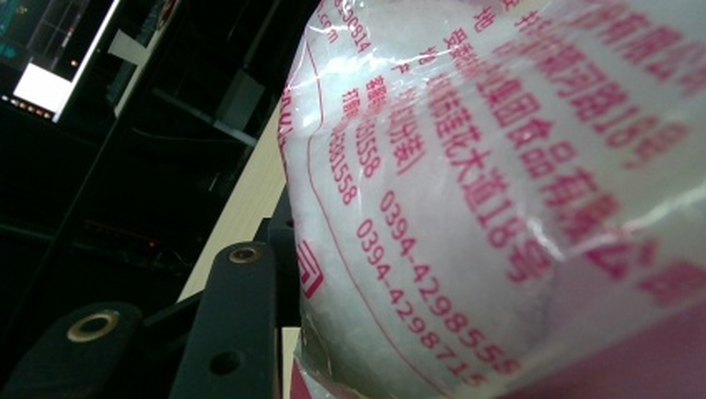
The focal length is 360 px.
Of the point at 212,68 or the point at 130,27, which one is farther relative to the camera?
the point at 212,68

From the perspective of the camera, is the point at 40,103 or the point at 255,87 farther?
the point at 255,87

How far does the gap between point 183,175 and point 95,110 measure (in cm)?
58.9

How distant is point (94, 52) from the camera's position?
4.322ft

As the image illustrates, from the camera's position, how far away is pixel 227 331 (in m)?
0.061

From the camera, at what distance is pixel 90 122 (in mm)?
1395

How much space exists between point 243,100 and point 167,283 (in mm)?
831

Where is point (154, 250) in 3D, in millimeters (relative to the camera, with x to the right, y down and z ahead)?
(-976, 255, 1775)

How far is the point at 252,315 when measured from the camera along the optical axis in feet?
0.215

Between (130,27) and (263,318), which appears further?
(130,27)

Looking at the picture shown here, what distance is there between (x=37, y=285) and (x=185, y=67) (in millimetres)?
974

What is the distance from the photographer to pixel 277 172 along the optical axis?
0.429m

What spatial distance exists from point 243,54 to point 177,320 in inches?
48.22

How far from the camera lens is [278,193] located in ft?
1.327

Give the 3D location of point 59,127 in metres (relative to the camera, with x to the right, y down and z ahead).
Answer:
(-1.112, -0.274, 1.360)

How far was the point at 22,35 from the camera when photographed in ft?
4.038

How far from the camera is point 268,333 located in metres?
0.061

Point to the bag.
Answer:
[500,192]
